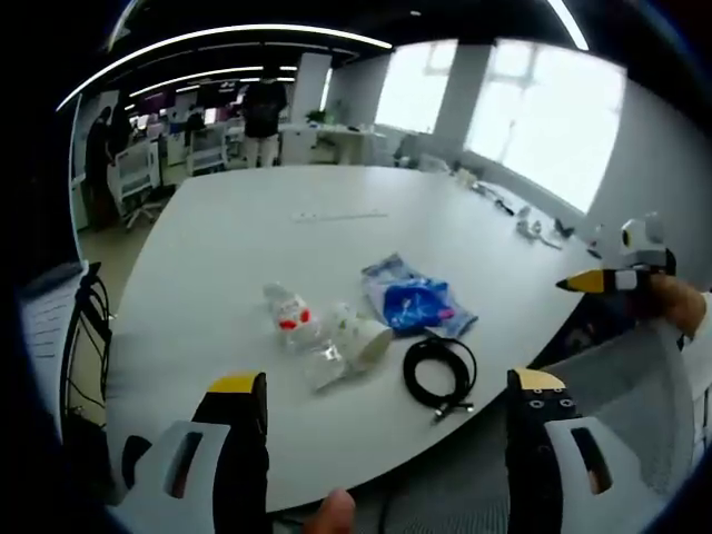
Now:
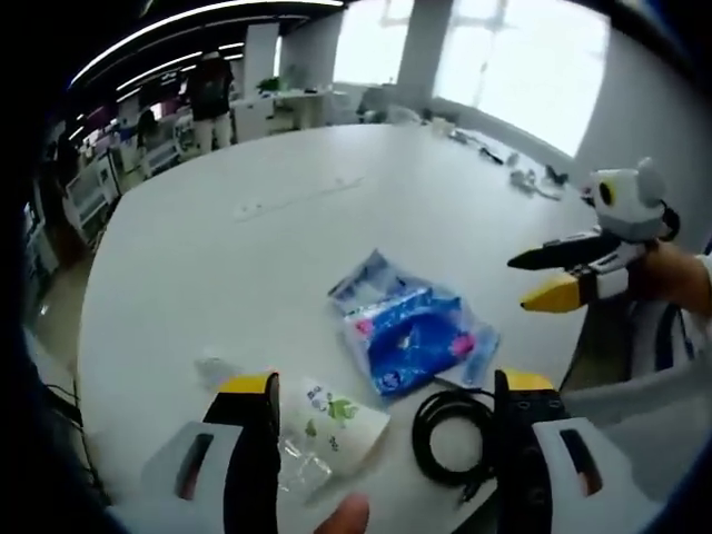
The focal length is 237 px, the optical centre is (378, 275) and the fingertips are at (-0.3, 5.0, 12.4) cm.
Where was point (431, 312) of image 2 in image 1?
[427, 289]
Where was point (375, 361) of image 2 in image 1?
[387, 307]
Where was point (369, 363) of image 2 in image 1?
[383, 307]
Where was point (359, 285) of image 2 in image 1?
[382, 271]
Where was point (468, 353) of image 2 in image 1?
[449, 319]
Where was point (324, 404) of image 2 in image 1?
[354, 313]
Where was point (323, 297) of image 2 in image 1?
[355, 275]
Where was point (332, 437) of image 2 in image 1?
[356, 328]
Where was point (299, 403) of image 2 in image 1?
[338, 310]
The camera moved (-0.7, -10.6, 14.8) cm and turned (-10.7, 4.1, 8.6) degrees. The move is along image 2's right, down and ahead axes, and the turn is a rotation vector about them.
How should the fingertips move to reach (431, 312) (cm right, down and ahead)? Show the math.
Same point in image 1: (427, 289)
Lens distortion: small
Corrected for the turn = (427, 289) rotated by (10.7, -4.1, -8.6) degrees = (408, 239)
Parallax in y = 239 - 312 = -73 px
Pixels from centre = 239 - 275 = -36 px
Depth = (focal length · move down - pixels from centre · move ahead) / parallax = (237 · (-10.6) - (-36) · 14.8) / (-73) = (-2512.2 - (-532.8)) / (-73) = -1979.4 / (-73) = 27.1 cm
Right of the camera = (x - centre x) · depth / focal length = (431 - 378) · 27.1 / 237 = 6.1 cm
Down from the camera = (y - centre y) · depth / focal length = (312 - 275) · 27.1 / 237 = 4.2 cm
From the fingertips = (right, down, depth) - fingertips = (6.1, 4.2, 27.1) - (-0.3, 5.0, 12.4) = (6.4, -0.8, 14.7) cm
If I closed now, would that point be between the fingertips? no
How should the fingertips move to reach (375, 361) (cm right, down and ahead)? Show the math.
Same point in image 1: (387, 307)
Lens distortion: small
Corrected for the turn = (387, 307) rotated by (10.7, -4.1, -8.6) degrees = (371, 262)
Parallax in y = 262 - 361 = -99 px
Pixels from centre = 262 - 275 = -13 px
Depth = (focal length · move down - pixels from centre · move ahead) / parallax = (237 · (-10.6) - (-13) · 14.8) / (-99) = (-2512.2 - (-192.4)) / (-99) = -2319.8 / (-99) = 23.4 cm
Right of the camera ≈ -0.3 cm
Down from the camera ≈ 8.9 cm
From the fingertips = (right, down, depth) - fingertips = (-0.3, 8.9, 23.4) - (-0.3, 5.0, 12.4) = (0.0, 3.9, 11.0) cm
If I closed now, would that point be between the fingertips? no
